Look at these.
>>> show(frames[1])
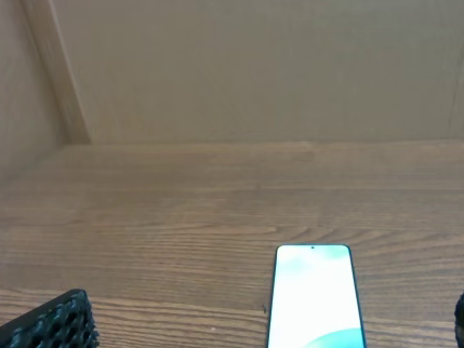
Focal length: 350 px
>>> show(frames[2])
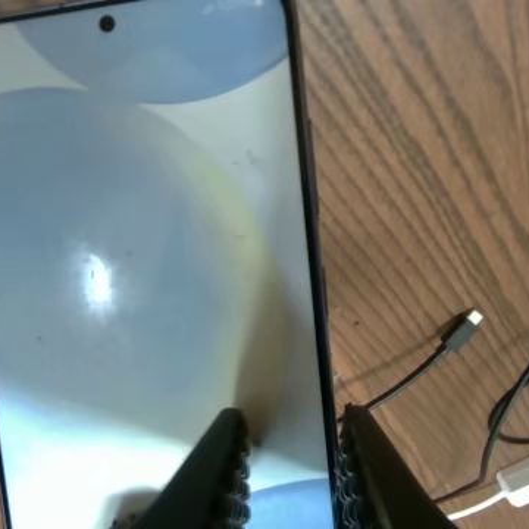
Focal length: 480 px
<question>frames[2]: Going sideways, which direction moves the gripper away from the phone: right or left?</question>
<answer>right</answer>
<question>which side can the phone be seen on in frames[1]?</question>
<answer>right</answer>
